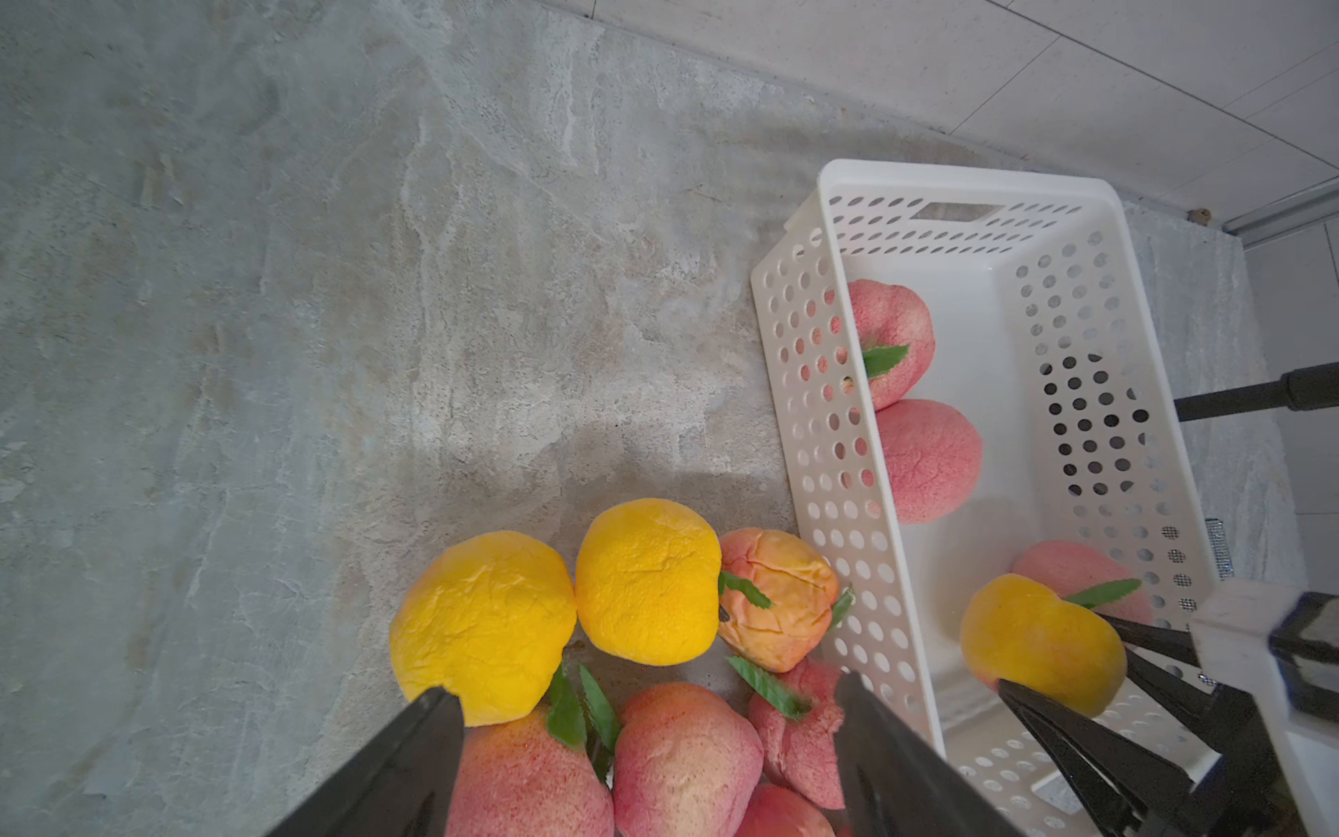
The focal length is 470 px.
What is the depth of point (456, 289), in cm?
24.3
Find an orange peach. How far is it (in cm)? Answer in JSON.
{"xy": [685, 751], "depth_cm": 18.8}
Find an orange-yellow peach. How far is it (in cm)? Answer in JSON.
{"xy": [774, 635], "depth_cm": 22.3}
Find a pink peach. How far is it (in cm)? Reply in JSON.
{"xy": [890, 312], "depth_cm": 25.0}
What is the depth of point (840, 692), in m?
0.10
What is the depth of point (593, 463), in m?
0.25
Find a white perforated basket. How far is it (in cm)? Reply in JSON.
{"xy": [1025, 277], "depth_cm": 35.7}
